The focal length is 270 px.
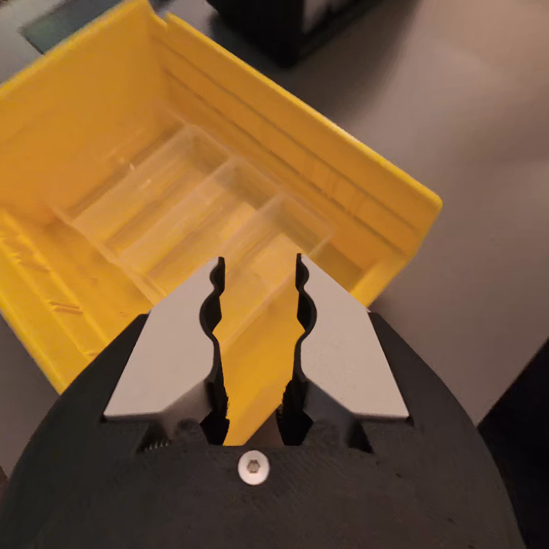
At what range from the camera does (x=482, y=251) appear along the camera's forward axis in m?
0.254

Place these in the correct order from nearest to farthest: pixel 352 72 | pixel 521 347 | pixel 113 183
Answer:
pixel 521 347 < pixel 113 183 < pixel 352 72

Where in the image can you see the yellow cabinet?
(48, 130)

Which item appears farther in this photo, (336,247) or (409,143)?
(409,143)

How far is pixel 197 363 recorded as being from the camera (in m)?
0.074

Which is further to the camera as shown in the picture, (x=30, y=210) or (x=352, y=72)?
(x=352, y=72)

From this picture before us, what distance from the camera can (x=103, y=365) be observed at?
72mm

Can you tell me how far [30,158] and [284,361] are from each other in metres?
0.276

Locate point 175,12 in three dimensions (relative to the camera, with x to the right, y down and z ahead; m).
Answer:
(-0.134, -0.347, 0.360)

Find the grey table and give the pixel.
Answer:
(459,109)

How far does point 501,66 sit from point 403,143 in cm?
15.4

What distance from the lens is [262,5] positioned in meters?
0.292

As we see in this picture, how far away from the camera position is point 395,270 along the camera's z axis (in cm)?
19.7

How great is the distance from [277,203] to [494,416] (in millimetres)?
364

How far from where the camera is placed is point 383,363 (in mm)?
76

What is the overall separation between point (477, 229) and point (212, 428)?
29.3 centimetres

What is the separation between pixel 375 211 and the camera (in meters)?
0.190

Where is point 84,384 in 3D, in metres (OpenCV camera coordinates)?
(-0.050, 0.029, 0.067)

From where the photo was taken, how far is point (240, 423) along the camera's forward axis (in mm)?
173
